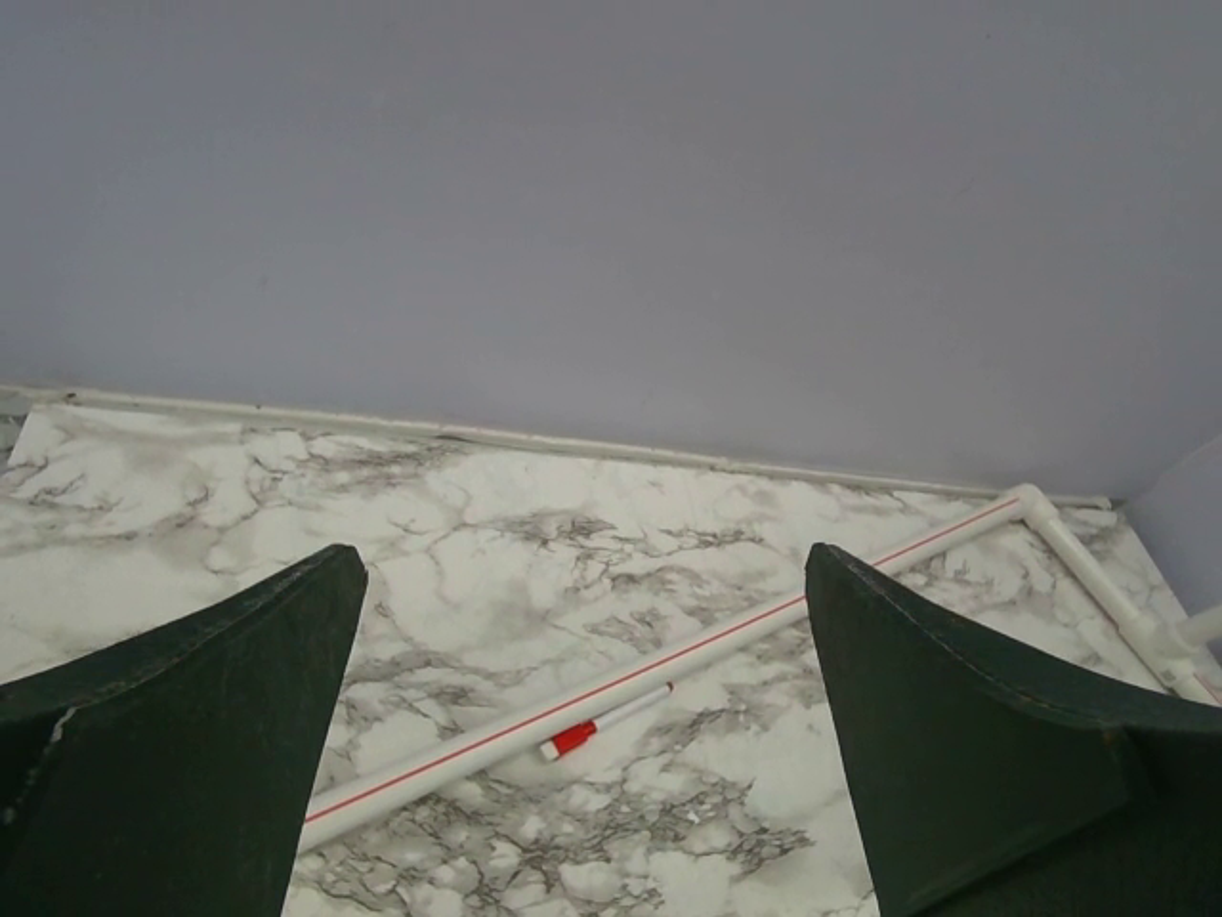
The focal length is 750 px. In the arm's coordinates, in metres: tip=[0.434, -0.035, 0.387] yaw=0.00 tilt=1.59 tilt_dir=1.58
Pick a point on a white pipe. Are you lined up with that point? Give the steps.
White pipe: pixel (363, 801)
Spot straight below the gripper: (384, 912)
Gap right in the image ~ -0.024 m
Gap up in the image ~ 0.050 m
Image right, in the arm's axes = (cos(yaw), sin(yaw)) = (cos(0.00), sin(0.00)) = (1.000, 0.000)
Image up, in the arm's axes = (-sin(yaw), cos(yaw)) = (0.000, 1.000)
Move = gap right * image right + gap up * image up = -0.024 * (1.000, 0.000) + 0.050 * (0.000, 1.000) = (-0.024, 0.050) m
Target = tip + move = (0.434, -0.035) + (-0.024, 0.050) = (0.410, 0.015) m
Distance to move = sqrt((-0.024)**2 + 0.050**2) = 0.055 m
Lined up (within 0.02 m)? 0.055 >= 0.02, so no
